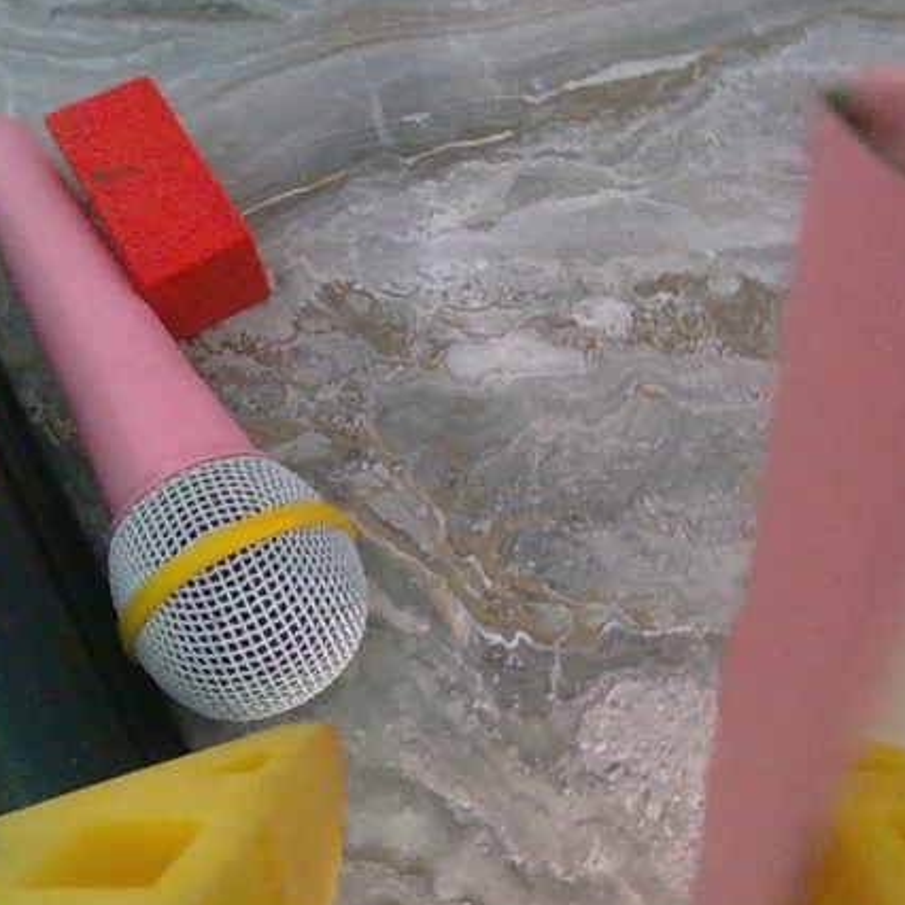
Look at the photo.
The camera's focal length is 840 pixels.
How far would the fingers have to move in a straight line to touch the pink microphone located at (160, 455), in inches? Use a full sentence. The gap from the gripper tips to the pink microphone located at (160, 455) is around 4.7 in.
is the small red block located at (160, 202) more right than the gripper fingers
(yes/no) no
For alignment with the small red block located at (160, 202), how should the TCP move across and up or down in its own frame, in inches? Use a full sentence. Aligning the claw with the small red block located at (160, 202) in the end effector's frame takes 3.8 in left and 1.5 in up.
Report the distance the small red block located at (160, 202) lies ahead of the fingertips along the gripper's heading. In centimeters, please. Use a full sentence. For the fingertips to be even with the small red block located at (160, 202), the arm must advance 14.5 cm.
